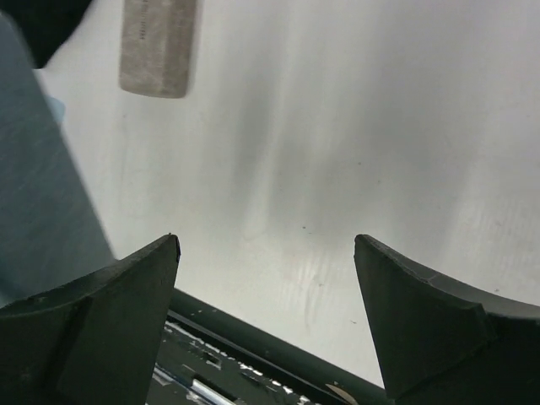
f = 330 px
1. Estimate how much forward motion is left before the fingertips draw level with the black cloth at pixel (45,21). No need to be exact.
0.34 meters from the fingertips.
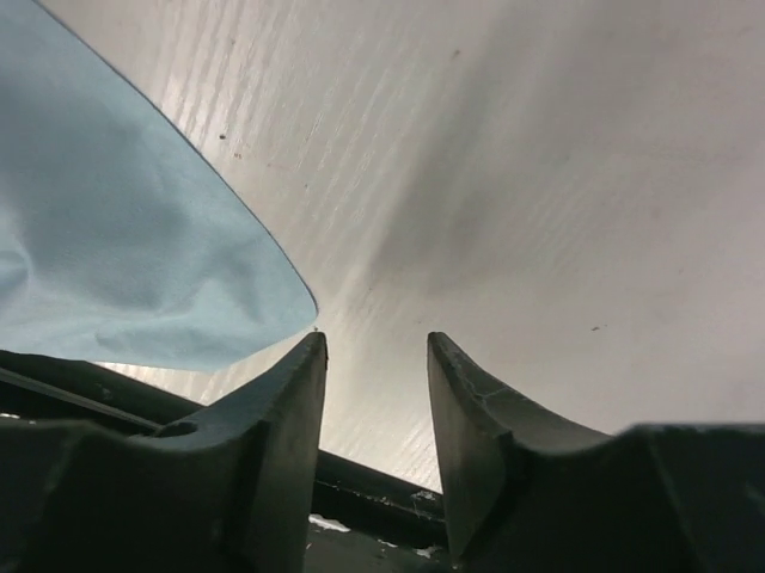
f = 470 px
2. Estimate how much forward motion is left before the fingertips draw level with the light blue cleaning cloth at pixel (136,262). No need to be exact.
0.03 meters from the fingertips.
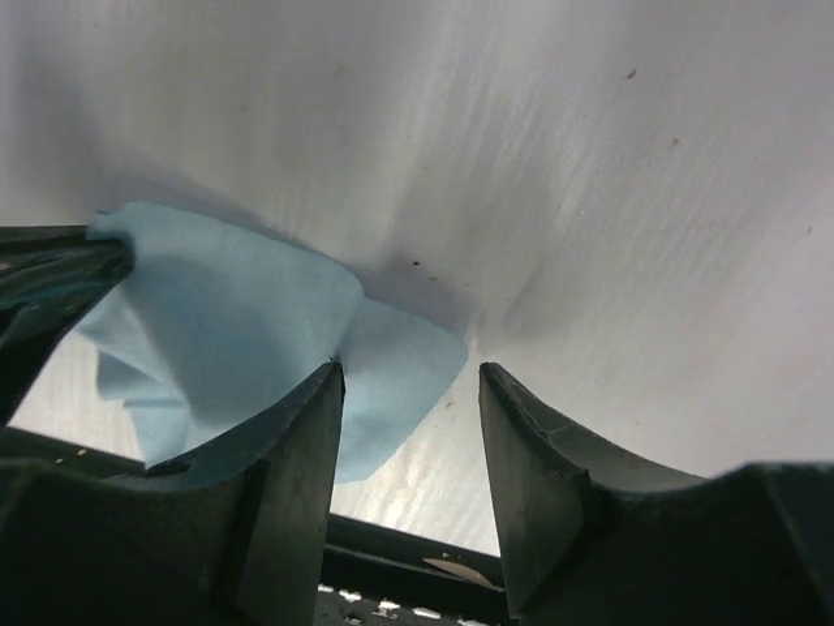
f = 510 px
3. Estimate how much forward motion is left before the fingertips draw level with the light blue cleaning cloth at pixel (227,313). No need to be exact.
0.02 meters from the fingertips.
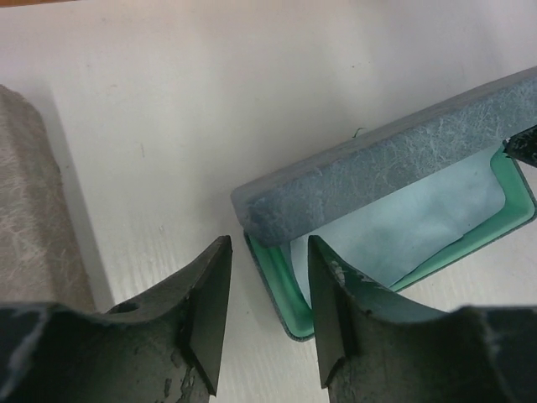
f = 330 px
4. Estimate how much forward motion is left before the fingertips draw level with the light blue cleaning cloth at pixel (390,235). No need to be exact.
0.02 meters from the fingertips.
